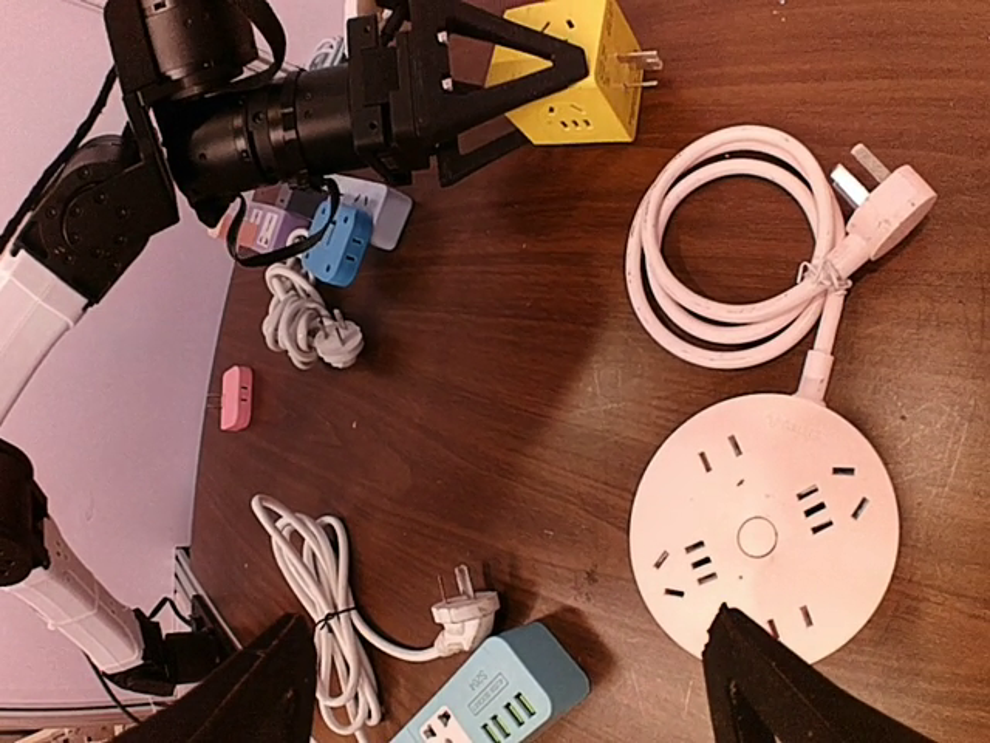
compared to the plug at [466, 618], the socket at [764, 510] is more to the right in this shot.
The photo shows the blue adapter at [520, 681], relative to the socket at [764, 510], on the left.
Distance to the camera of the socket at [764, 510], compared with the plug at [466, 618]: closer.
